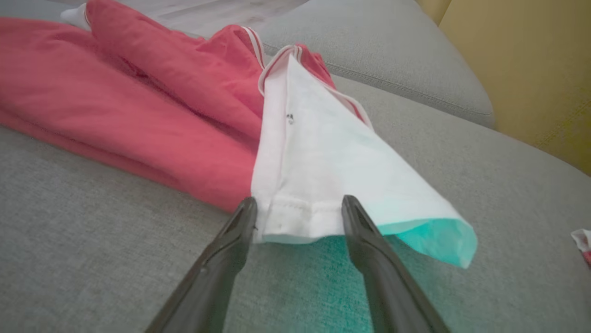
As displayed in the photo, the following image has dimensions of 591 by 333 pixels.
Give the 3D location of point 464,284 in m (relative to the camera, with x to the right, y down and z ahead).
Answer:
(0.094, 0.055, 0.124)

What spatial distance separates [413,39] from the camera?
579mm

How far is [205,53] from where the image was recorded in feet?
0.69

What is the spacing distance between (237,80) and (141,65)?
0.07 m

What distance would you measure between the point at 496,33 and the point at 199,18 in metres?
1.64

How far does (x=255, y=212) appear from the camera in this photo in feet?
0.33

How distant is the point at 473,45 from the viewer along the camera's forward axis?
2.288 feet

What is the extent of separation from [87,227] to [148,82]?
11.1 centimetres

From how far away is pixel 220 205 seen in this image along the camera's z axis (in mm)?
118

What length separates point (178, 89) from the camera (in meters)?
0.15

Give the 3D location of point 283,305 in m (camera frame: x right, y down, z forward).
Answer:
(-0.006, 0.054, 0.102)

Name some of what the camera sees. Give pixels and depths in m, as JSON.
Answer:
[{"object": "white sleeve", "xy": [333, 171], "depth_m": 0.122}]

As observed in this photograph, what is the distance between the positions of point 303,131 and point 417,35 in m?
0.71

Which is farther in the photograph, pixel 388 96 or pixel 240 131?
pixel 388 96

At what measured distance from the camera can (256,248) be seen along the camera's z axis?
0.375 ft

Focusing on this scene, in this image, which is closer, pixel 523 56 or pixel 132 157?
pixel 132 157

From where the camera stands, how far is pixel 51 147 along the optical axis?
12.9 centimetres

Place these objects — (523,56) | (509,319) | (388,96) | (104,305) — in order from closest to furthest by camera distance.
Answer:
(104,305) < (509,319) < (388,96) < (523,56)
